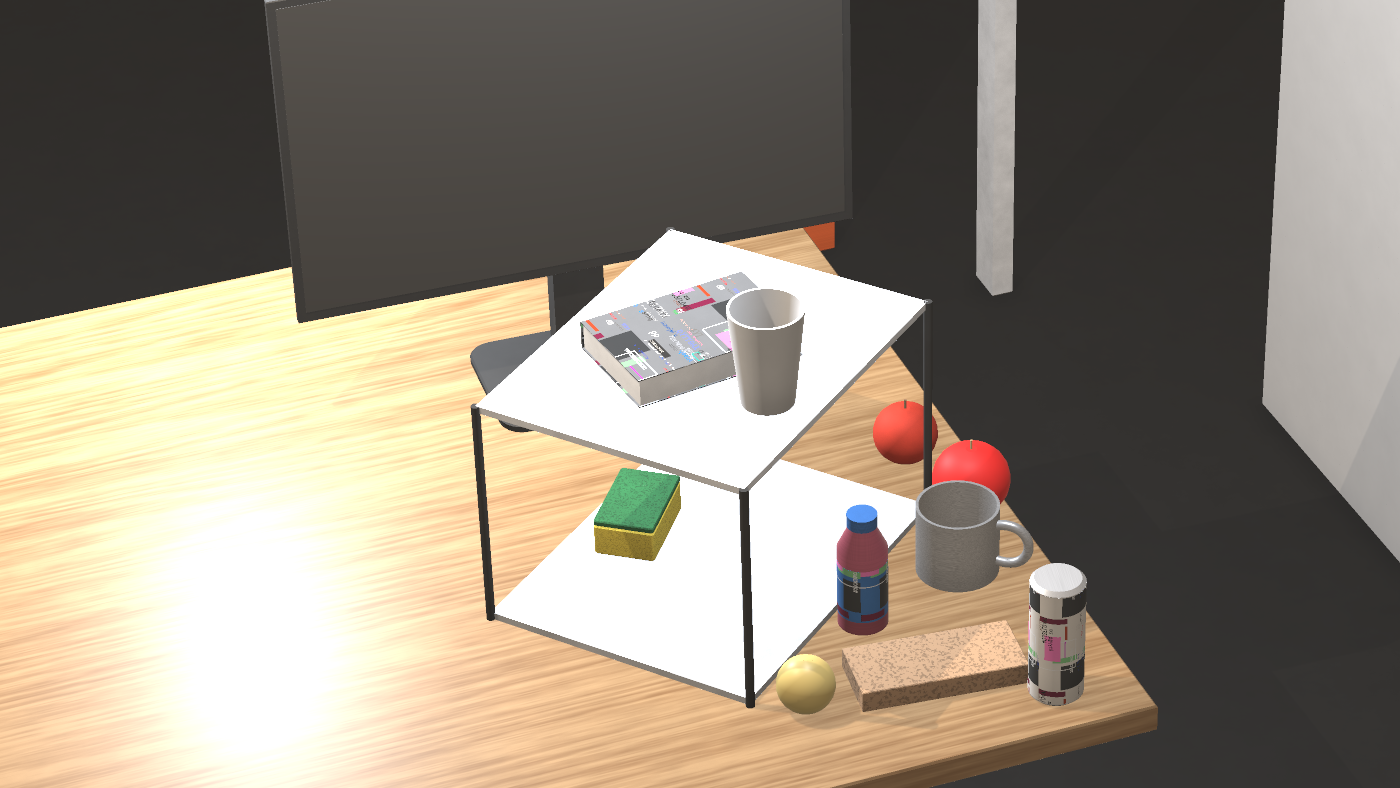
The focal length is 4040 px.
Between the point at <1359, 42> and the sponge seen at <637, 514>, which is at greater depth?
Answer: the point at <1359, 42>
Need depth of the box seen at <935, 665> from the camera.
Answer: 383 cm
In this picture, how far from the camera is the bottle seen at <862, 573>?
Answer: 386 cm
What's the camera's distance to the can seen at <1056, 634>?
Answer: 375 cm
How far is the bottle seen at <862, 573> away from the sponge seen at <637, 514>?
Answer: 26 cm
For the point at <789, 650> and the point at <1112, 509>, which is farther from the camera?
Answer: the point at <1112, 509>
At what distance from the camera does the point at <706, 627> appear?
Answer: 391 cm
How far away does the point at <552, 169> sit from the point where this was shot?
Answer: 415 cm
